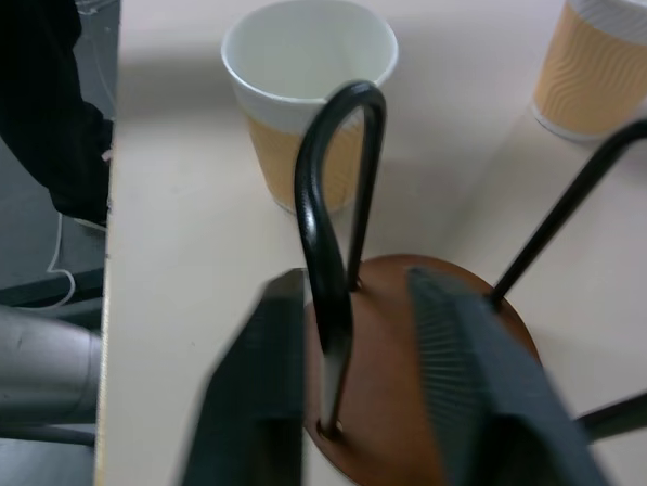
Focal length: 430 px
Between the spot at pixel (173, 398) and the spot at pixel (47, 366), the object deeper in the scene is the spot at pixel (47, 366).
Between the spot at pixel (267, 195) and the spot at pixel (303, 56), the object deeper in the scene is the spot at pixel (267, 195).
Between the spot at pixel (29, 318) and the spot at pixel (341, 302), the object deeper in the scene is the spot at pixel (29, 318).
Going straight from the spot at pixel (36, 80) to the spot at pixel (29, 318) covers 64 cm.
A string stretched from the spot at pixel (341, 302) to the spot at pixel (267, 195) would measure 18 cm.
